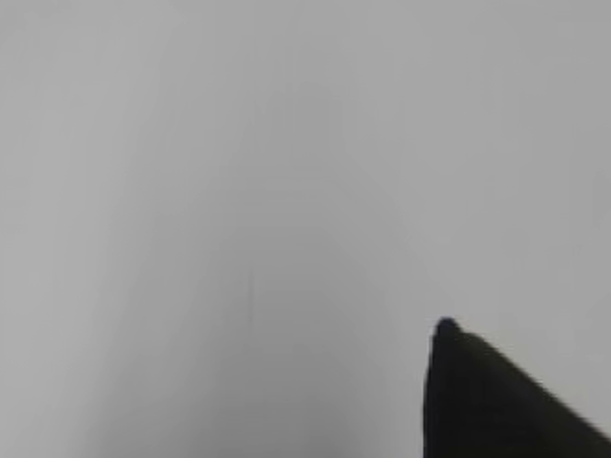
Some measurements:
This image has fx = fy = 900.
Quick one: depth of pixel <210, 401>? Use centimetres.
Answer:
33.6 centimetres
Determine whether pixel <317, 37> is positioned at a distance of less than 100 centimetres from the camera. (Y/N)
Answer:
Y
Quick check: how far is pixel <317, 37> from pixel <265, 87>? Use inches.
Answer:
1.6 inches
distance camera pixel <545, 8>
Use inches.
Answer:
18.1 inches
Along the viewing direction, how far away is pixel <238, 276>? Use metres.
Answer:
0.360 metres
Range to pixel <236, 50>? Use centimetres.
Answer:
41.3 centimetres
